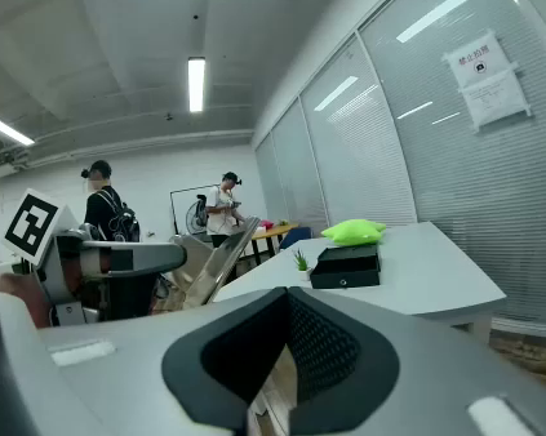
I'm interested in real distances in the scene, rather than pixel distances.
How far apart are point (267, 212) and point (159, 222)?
2.161 metres

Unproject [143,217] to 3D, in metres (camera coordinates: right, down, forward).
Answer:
(-2.509, 0.032, 3.506)

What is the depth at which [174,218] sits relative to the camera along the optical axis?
3.599 meters

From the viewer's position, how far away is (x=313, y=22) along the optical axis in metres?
1.460

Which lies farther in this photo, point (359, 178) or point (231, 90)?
point (231, 90)

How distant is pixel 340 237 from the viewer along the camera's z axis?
39.63 inches

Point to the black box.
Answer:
(346, 270)

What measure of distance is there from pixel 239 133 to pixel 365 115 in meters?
2.858

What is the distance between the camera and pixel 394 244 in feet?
2.856

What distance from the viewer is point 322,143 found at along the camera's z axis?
1.928 metres

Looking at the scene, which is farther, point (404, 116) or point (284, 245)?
point (284, 245)

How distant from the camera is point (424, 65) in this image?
0.767 meters

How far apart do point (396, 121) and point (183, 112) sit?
12.552 ft

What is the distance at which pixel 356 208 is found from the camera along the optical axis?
5.525 feet

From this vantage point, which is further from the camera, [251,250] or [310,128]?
[251,250]

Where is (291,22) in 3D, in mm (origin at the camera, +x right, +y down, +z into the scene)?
(170, -2448, 1759)

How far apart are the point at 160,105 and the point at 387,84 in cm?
387.7

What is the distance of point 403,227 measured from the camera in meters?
1.097
